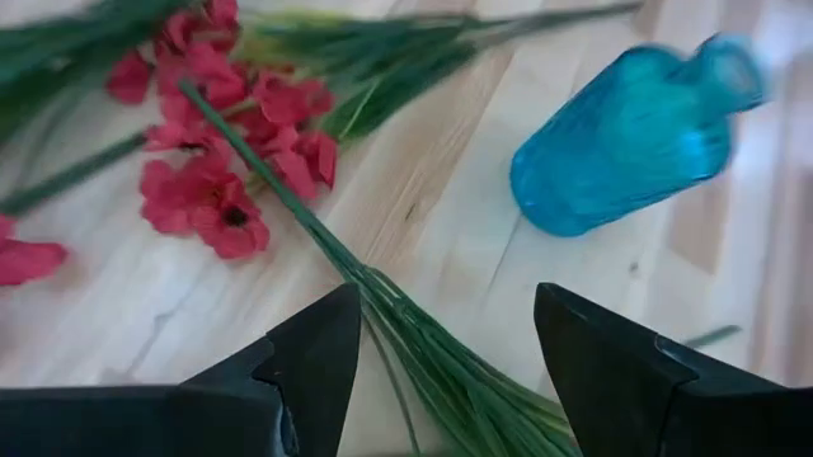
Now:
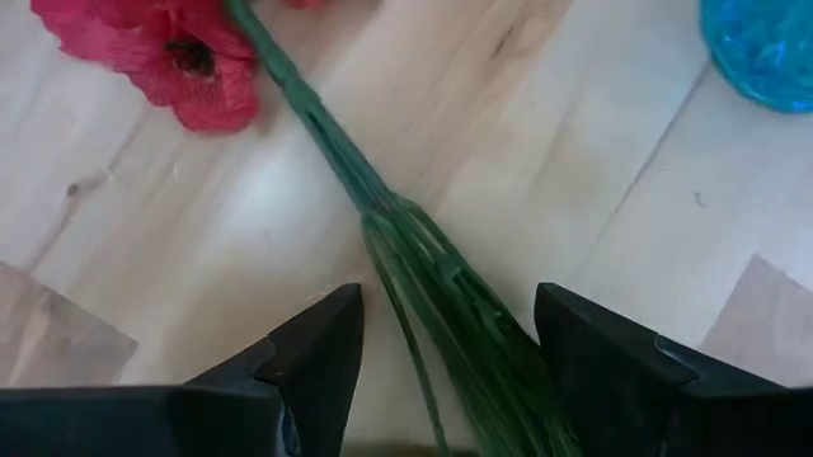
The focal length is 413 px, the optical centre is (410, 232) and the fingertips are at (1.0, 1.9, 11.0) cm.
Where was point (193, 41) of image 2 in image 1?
[234, 208]
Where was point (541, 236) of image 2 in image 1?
[445, 316]
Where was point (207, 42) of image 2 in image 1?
[242, 208]
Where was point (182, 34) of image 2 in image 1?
[227, 205]
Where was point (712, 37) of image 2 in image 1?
[519, 201]
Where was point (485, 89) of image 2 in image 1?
[404, 238]
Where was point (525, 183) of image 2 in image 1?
[432, 288]
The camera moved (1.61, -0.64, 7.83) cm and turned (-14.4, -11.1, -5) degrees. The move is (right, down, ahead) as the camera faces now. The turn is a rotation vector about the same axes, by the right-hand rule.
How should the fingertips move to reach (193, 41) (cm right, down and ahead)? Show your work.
Match in image 1: (234, 208)
Lens distortion: small
Corrected for the turn = (234, 208) rotated by (14.4, 11.1, 5) degrees = (323, 93)
Parallax in x = 323 - 193 = 130 px
Pixels from centre = 323 - 410 = -87 px
Depth = (focal length × move right - pixels from centre × move ahead) / parallax = (413 × 1.61 - (-87) × 7.83) / 130 = (664.93 - (-681.21)) / 130 = 1346.14 / 130 = 10.4 cm
Right of the camera = (x - centre x) × depth / focal length = (193 - 410) × 10.4 / 413 = -5.5 cm
Down from the camera = (y - centre y) × depth / focal length = (41 - 232) × 10.4 / 413 = -4.8 cm
From the fingertips = (right, down, depth) - fingertips = (-5.5, -4.8, 10.4) - (1.0, 1.9, 11.0) = (-6.5, -6.7, -0.6) cm
Between the fingers? no
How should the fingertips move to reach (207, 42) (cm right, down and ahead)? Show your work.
Match in image 1: (242, 208)
Lens distortion: small
Corrected for the turn = (242, 208) rotated by (14.4, 11.1, 5) degrees = (331, 93)
Parallax in x = 331 - 207 = 124 px
Pixels from centre = 331 - 410 = -79 px
Depth = (focal length × move right - pixels from centre × move ahead) / parallax = (413 × 1.61 - (-79) × 7.83) / 124 = (664.93 - (-618.57)) / 124 = 1283.5 / 124 = 10.4 cm
Right of the camera = (x - centre x) × depth / focal length = (207 - 410) × 10.4 / 413 = -5.1 cm
Down from the camera = (y - centre y) × depth / focal length = (42 - 232) × 10.4 / 413 = -4.8 cm
From the fingertips = (right, down, depth) - fingertips = (-5.1, -4.8, 10.4) - (1.0, 1.9, 11.0) = (-6.1, -6.7, -0.6) cm
Between the fingers? no
